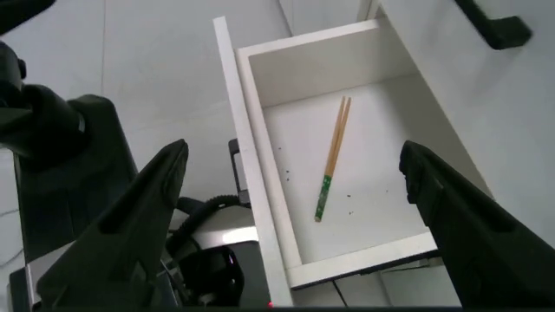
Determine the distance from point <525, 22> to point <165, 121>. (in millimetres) 1020 millimetres.
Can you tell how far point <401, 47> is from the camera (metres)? 0.448 metres.
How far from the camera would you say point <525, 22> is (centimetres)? 19.1 centimetres.
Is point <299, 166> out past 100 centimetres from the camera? Nope.
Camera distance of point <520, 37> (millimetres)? 190 millimetres.
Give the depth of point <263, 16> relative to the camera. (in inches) 43.2 inches.
